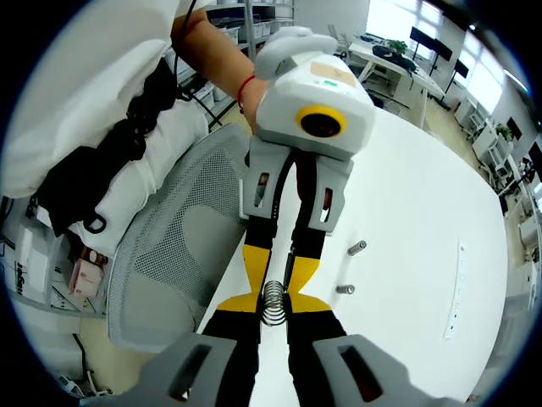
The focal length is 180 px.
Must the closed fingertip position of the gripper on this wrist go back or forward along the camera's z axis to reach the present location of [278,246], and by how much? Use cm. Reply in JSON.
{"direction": "forward", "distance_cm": 21.2}

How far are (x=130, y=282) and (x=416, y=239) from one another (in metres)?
0.584

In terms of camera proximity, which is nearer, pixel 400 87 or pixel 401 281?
pixel 401 281

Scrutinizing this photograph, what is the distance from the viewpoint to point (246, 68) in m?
0.167

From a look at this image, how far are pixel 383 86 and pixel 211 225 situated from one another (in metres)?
3.381

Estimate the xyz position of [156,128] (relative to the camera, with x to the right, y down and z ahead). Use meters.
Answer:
(-0.148, -0.102, 0.171)

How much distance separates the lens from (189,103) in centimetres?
22.9

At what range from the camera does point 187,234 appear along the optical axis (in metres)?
0.300

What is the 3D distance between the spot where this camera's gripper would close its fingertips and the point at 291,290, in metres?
0.013

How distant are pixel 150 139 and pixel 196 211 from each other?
0.167 m

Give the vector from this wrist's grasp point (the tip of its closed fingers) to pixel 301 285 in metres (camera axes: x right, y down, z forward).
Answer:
(0.018, -0.001, 0.008)

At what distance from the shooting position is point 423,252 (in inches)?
12.24

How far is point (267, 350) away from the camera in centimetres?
25.0

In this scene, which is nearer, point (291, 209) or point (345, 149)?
point (345, 149)

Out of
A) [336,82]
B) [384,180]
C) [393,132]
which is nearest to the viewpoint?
[336,82]

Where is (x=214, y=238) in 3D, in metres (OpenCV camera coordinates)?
(-0.123, 0.059, 0.351)

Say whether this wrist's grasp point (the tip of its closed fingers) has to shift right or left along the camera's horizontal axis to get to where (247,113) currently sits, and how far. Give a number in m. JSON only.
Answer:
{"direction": "left", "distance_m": 0.032}

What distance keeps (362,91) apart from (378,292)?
0.352 metres

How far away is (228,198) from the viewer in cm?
35.7

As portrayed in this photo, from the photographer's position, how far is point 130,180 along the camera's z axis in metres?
0.158

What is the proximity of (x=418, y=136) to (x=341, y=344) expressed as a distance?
2.563 ft

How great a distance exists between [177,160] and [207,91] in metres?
1.515

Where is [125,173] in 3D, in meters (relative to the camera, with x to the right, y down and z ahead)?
(-0.171, -0.042, 0.149)

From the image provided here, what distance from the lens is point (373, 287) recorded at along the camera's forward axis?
0.291 meters

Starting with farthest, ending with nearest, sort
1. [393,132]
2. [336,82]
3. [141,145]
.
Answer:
1. [393,132]
2. [141,145]
3. [336,82]

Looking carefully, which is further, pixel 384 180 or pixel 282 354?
pixel 384 180

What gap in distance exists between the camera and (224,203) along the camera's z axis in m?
0.352
